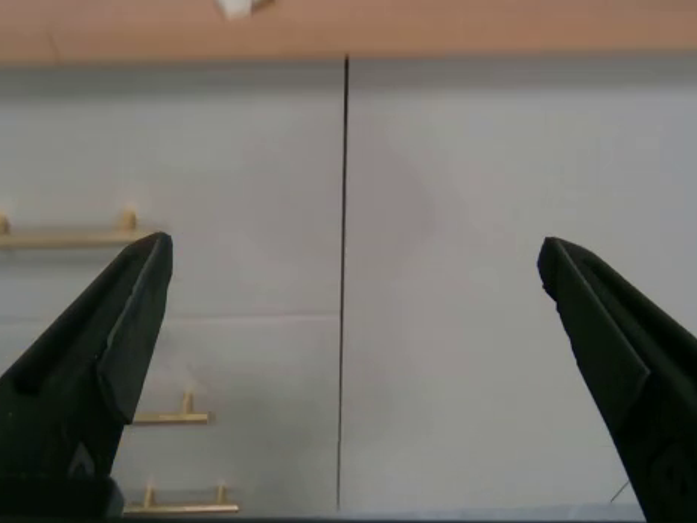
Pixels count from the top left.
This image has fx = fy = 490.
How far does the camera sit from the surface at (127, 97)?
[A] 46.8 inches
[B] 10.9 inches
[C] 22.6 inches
[B] 10.9 inches
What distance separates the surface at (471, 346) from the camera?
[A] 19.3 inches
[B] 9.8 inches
[A] 19.3 inches
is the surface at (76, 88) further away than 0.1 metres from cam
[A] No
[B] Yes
[B] Yes
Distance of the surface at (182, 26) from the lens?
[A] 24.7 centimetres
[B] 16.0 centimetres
[A] 24.7 centimetres
